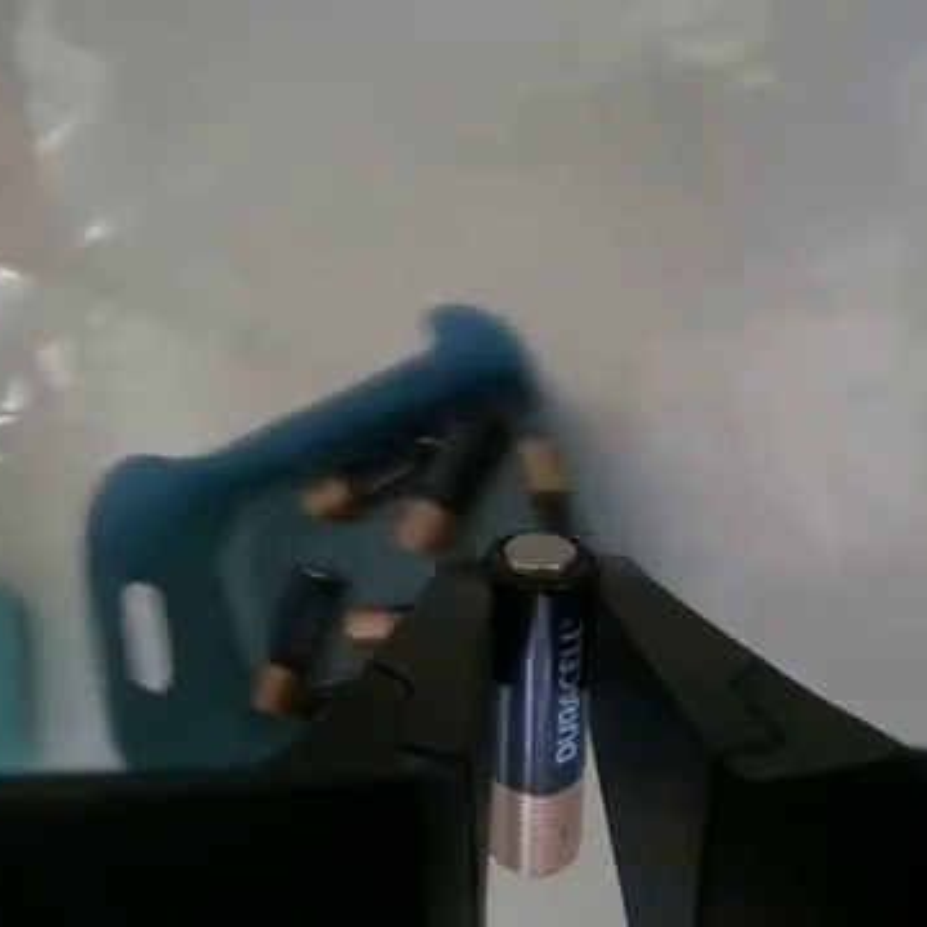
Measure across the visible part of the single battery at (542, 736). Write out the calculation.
Real size ≈ 4.5 cm
Edge pixels: (542, 534), (542, 876)
Size in the image = 876 - 534 = 342 px
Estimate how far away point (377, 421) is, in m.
0.263
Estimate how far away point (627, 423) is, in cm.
25.1
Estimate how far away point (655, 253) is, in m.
0.255
